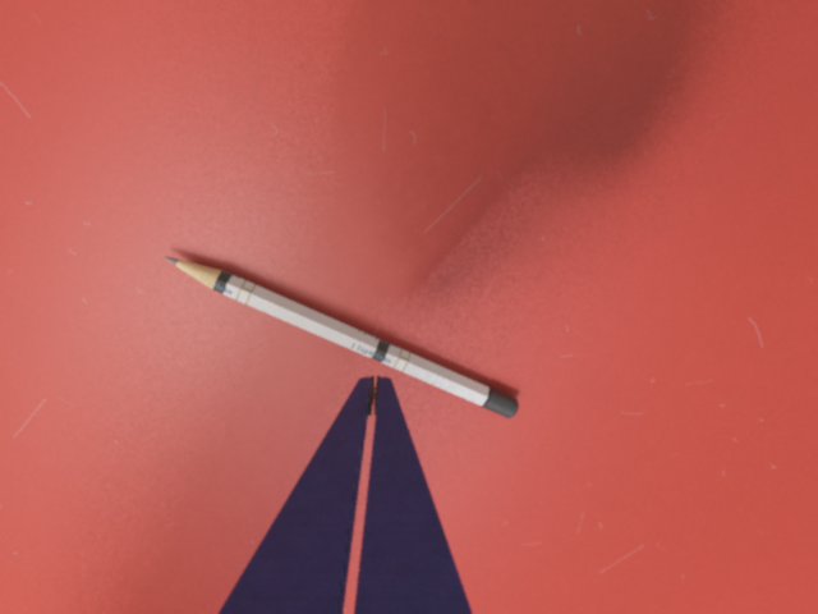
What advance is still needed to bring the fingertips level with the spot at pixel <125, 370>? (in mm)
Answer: Around 34 mm to go.
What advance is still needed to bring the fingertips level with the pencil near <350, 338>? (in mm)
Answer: Around 26 mm to go.
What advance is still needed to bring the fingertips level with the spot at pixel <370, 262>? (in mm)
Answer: Around 34 mm to go.
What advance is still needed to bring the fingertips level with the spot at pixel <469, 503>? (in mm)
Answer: Around 36 mm to go.
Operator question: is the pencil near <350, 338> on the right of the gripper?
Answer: Nope
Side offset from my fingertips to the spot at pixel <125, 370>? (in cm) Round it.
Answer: Estimate: 10 cm to the left.
